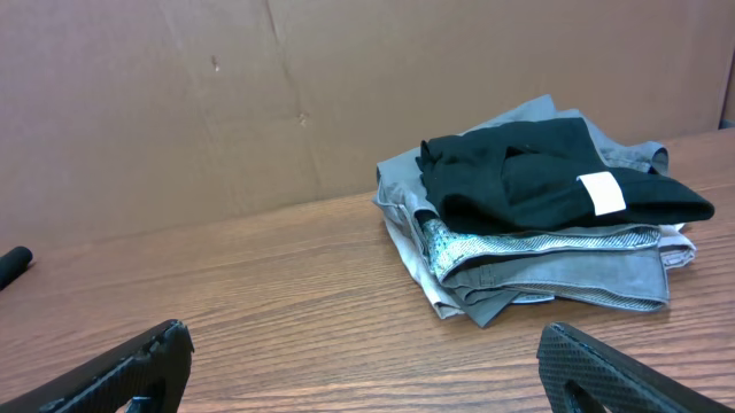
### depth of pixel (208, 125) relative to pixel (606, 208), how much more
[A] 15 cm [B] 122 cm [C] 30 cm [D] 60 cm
C

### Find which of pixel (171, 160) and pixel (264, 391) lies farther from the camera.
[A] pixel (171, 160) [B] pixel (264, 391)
A

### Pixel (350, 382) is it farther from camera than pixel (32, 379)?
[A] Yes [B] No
B

